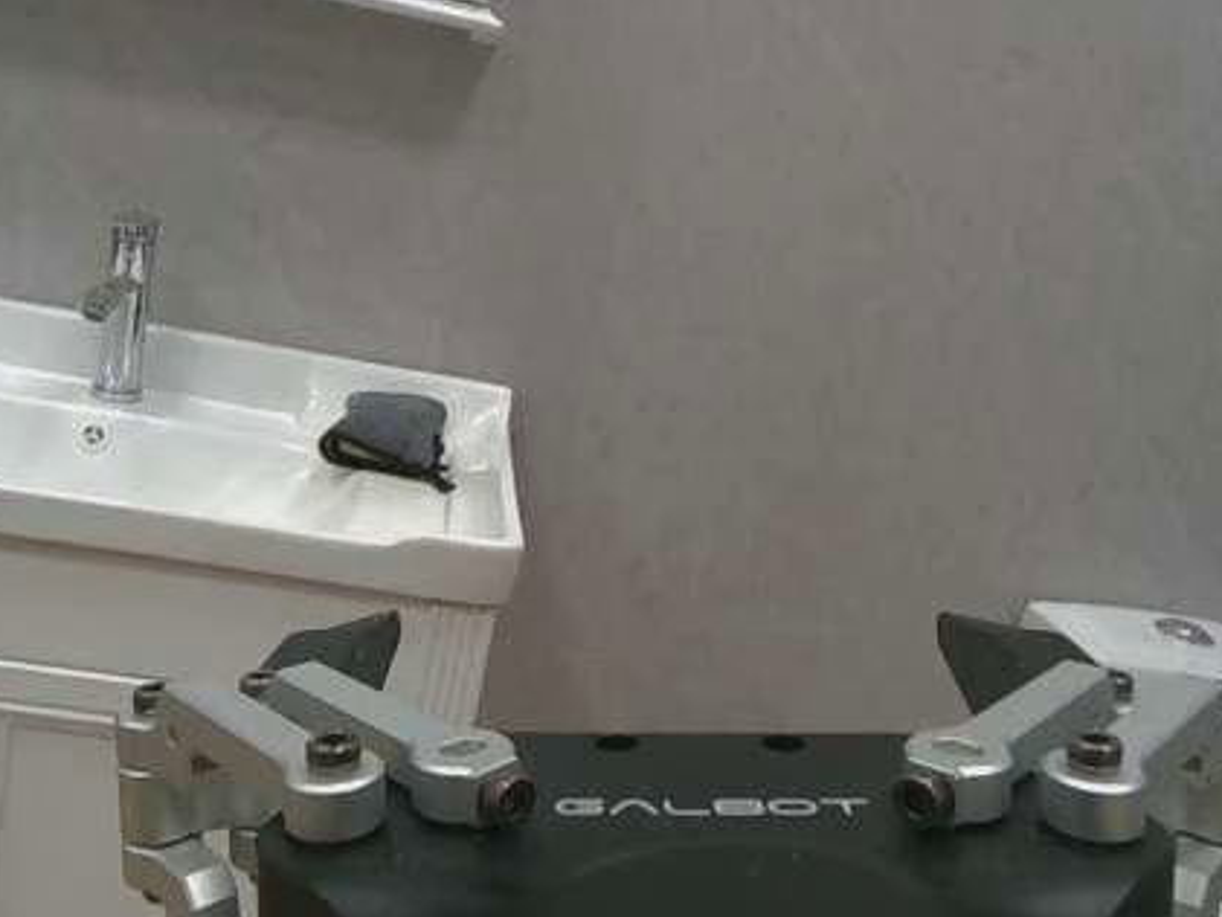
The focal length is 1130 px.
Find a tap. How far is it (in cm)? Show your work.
Pixel: (117, 300)
Endpoints: (107, 398), (126, 213)
Apparent size = sqrt((126 - 107)^2 + (398 - 213)^2) = 186 px
True size ≈ 18.7 cm
Distance = focal length * true size / apparent size = 1130 * 18.7 / 186 = 113.6 cm
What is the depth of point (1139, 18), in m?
1.236
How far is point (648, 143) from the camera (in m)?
1.215
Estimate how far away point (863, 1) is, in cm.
120.5
